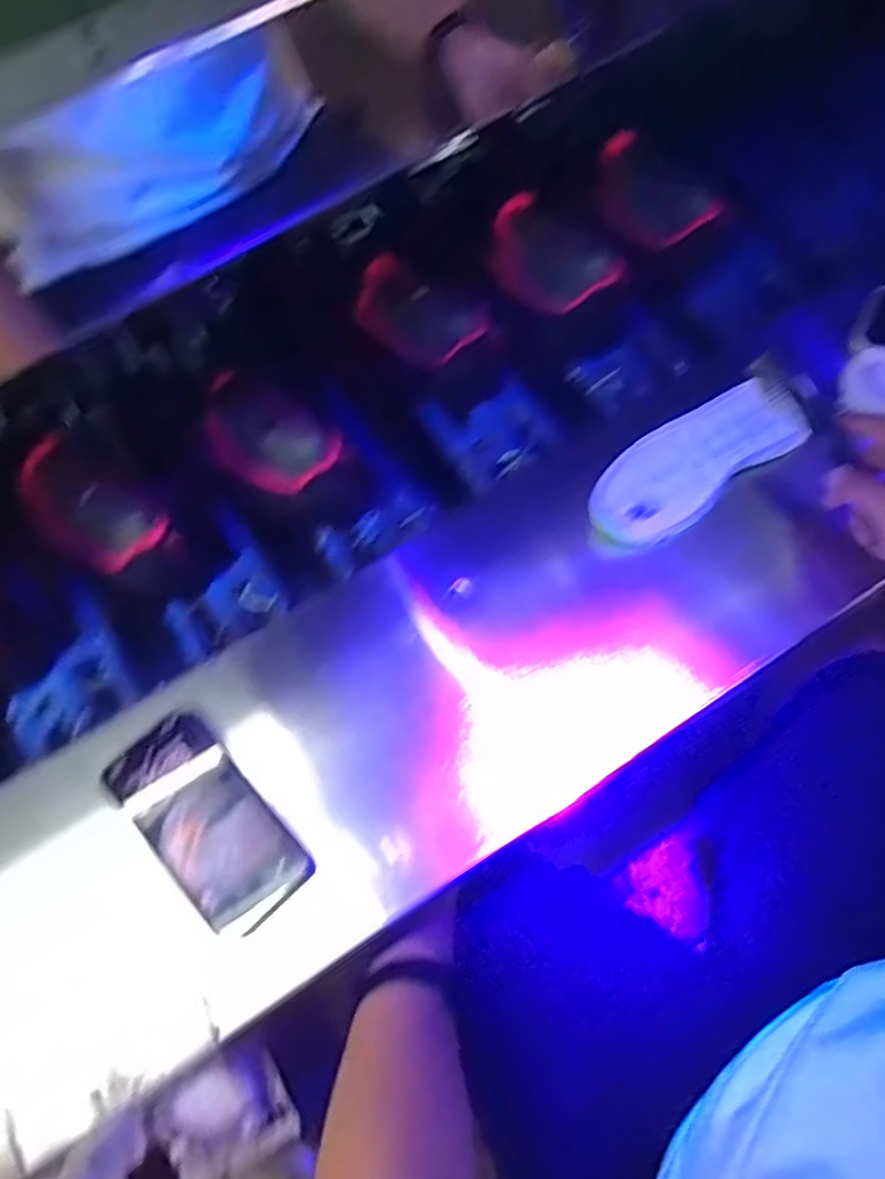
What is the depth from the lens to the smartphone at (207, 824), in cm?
50.8
